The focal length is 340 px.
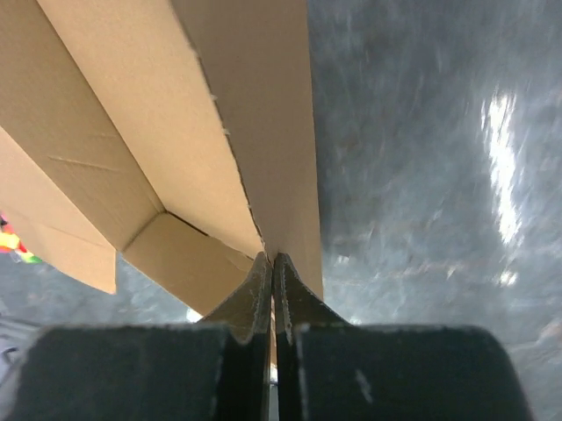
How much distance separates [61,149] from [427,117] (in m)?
0.26

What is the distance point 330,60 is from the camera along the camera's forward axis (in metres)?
0.23

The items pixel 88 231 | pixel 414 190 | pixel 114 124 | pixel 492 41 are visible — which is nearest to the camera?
pixel 492 41

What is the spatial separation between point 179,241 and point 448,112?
237mm

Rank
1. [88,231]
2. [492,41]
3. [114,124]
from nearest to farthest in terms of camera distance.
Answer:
1. [492,41]
2. [114,124]
3. [88,231]

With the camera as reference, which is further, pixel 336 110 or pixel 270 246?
pixel 336 110

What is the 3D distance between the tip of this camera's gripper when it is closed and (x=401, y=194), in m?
0.14

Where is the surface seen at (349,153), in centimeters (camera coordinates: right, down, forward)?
(5.1, -4.2, 25.1)

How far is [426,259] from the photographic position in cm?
25.5

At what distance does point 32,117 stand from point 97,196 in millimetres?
75

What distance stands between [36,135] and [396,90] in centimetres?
24.4

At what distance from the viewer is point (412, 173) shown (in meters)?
0.24

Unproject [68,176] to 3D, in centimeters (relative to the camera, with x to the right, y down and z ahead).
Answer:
(-15.9, -2.6, 25.6)

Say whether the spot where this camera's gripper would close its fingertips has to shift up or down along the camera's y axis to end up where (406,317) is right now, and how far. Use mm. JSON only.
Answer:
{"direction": "down", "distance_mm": 67}

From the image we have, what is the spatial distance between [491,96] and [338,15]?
0.11 meters

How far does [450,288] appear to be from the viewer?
0.836ft

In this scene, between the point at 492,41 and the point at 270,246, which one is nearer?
the point at 270,246

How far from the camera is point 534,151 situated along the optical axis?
0.662 ft

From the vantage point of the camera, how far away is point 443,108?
0.21 metres

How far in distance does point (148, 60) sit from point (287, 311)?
17.2 centimetres

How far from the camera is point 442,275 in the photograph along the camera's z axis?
0.25 meters

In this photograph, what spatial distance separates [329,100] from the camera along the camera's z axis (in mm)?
243

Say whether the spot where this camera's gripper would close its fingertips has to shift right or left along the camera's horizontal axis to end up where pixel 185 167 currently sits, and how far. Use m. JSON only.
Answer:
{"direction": "left", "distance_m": 0.067}

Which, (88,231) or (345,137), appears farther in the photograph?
(88,231)

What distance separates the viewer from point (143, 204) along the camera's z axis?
318 mm

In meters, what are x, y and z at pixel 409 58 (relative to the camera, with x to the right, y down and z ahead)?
(0.081, -0.096, 0.213)

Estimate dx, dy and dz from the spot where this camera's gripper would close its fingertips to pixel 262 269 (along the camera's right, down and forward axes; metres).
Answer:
(-0.004, -0.001, -0.031)
